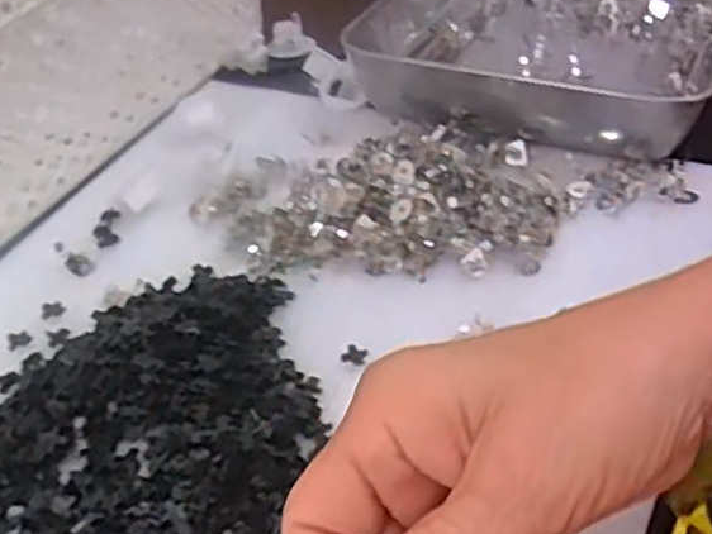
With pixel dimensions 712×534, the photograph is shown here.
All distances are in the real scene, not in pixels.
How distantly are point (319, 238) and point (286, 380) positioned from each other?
3.16 inches

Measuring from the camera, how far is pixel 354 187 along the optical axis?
0.42 m

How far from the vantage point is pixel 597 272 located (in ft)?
1.29

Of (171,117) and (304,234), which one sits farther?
(171,117)

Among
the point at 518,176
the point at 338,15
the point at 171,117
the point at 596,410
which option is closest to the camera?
the point at 596,410

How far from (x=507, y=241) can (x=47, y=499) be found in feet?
0.71

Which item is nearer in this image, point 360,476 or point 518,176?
point 360,476

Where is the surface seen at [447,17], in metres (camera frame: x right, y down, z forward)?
(0.063, -0.171, 0.602)

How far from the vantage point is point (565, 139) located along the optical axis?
45.6cm

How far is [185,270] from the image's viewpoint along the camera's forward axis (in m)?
0.42

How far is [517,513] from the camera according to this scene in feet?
0.66

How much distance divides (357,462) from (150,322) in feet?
0.56

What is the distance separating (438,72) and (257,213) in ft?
0.38

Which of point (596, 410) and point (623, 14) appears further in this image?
point (623, 14)

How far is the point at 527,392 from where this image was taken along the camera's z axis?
8.33 inches

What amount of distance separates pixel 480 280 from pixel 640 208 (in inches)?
3.48

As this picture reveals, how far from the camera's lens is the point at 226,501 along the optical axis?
31.2 cm

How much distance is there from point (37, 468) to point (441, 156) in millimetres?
232

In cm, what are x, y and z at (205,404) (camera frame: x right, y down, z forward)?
(-5.7, 5.2, 34.1)

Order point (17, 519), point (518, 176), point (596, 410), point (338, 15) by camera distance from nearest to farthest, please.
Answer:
1. point (596, 410)
2. point (17, 519)
3. point (518, 176)
4. point (338, 15)

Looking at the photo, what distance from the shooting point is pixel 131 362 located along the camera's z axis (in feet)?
1.17

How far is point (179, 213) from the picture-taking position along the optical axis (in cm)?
44.7

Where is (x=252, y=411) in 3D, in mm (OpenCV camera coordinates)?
(-39, 54, 339)
